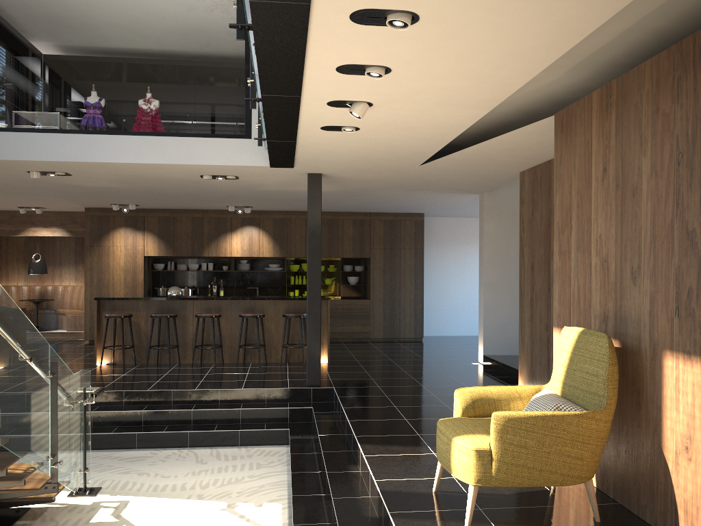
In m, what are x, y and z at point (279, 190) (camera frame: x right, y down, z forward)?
(-1.10, -1.25, 9.39)

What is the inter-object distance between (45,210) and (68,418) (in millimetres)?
8975

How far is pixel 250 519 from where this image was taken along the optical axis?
4876 millimetres

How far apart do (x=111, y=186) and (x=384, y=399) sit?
525cm

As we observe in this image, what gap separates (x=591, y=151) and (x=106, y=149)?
17.5ft

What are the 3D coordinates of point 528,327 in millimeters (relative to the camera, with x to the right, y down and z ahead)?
(2126, 675, 7263)

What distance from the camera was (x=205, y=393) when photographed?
7406mm

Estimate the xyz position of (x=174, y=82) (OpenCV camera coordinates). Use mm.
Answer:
(-8528, -9165, 29483)

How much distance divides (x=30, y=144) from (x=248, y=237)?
5.79 m

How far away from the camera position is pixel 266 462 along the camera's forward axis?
6.33 meters

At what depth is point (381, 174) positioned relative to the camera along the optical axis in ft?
25.4

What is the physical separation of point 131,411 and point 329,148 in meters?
3.80

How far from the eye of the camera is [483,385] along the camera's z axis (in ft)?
25.6

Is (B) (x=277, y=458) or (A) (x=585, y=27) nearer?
(A) (x=585, y=27)

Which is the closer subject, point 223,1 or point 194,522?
point 194,522

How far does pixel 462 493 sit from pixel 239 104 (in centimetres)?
2801

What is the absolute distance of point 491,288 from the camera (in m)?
9.51

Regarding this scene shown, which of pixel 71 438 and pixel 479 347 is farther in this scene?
pixel 479 347

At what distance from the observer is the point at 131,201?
35.8 ft

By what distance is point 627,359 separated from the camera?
373 cm

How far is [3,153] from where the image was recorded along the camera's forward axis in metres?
6.88

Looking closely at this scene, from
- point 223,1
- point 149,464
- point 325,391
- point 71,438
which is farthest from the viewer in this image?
point 223,1

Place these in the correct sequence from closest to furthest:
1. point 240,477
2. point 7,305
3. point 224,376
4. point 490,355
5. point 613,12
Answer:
point 613,12 → point 7,305 → point 240,477 → point 224,376 → point 490,355
